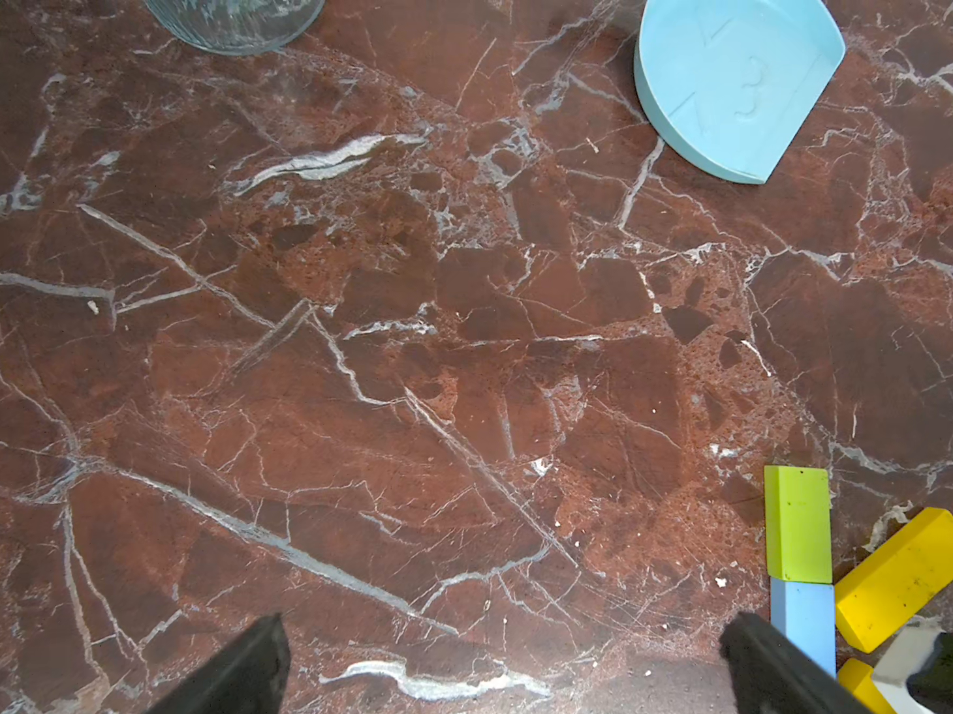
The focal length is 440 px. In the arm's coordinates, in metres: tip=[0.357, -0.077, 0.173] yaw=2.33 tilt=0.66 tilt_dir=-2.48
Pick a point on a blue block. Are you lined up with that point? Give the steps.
Blue block: pixel (803, 604)
Spot straight below the gripper: (488, 537)
Gap right in the image: about 0.176 m
Gap up in the image: about -0.035 m
Image right, in the arm's axes = (cos(yaw), sin(yaw)) = (cos(2.33), sin(2.33)) = (-0.688, 0.725)
Image up, in the arm's axes = (-sin(yaw), cos(yaw)) = (-0.725, -0.688)
Move = gap right * image right + gap up * image up = 0.176 * (-0.688, 0.725) + (-0.035) * (-0.725, -0.688) = (-0.096, 0.152) m
Goal = tip + move = (0.357, -0.077) + (-0.096, 0.152) = (0.261, 0.075) m
Distance to move = sqrt((-0.096)^2 + 0.152^2) = 0.180 m
Lined up (within 0.02 m)? 0.180 >= 0.02, so no
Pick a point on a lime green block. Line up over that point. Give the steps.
Lime green block: pixel (799, 501)
Spot straight below the gripper: (488, 537)
Gap right in the image: about 0.180 m
Gap up in the image: about 0.018 m
Image right, in the arm's axes = (cos(yaw), sin(yaw)) = (cos(2.33), sin(2.33)) = (-0.688, 0.725)
Image up, in the arm's axes = (-sin(yaw), cos(yaw)) = (-0.725, -0.688)
Move = gap right * image right + gap up * image up = 0.180 * (-0.688, 0.725) + 0.018 * (-0.725, -0.688) = (-0.137, 0.118) m
Goal = tip + move = (0.357, -0.077) + (-0.137, 0.118) = (0.220, 0.041) m
Distance to move = sqrt((-0.137)^2 + 0.118^2) = 0.181 m
Lined up before the move (within 0.02 m)? 0.181 >= 0.02, so no
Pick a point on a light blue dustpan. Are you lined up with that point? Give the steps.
Light blue dustpan: pixel (738, 63)
Spot straight below the gripper: (488, 537)
Gap right in the image: about 0.175 m
Gap up in the image: about 0.297 m
Image right, in the arm's axes = (cos(yaw), sin(yaw)) = (cos(2.33), sin(2.33)) = (-0.688, 0.725)
Image up, in the arm's axes = (-sin(yaw), cos(yaw)) = (-0.725, -0.688)
Move = gap right * image right + gap up * image up = 0.175 * (-0.688, 0.725) + 0.297 * (-0.725, -0.688) = (-0.336, -0.077) m
Goal = tip + move = (0.357, -0.077) + (-0.336, -0.077) = (0.021, -0.154) m
Distance to move = sqrt((-0.336)^2 + (-0.077)^2) = 0.345 m
Lined up (within 0.02 m)? 0.345 >= 0.02, so no
